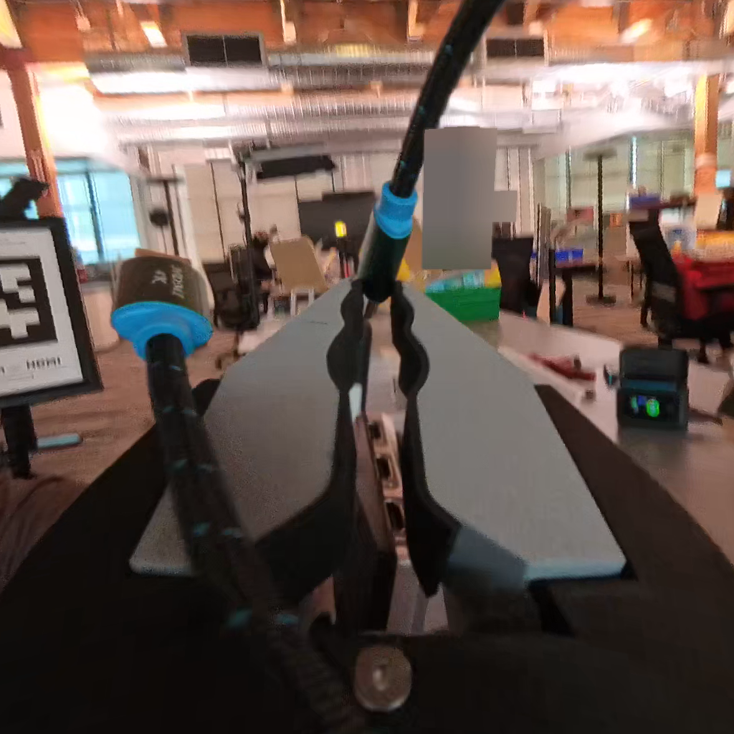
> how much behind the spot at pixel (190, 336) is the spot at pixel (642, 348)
It's 520 millimeters deeper.
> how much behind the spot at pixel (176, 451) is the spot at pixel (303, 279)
It's 1964 millimeters deeper.
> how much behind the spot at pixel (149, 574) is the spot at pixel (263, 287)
It's 4342 millimeters deeper.
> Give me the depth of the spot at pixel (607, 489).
It's roughly 75 millimeters from the lens.
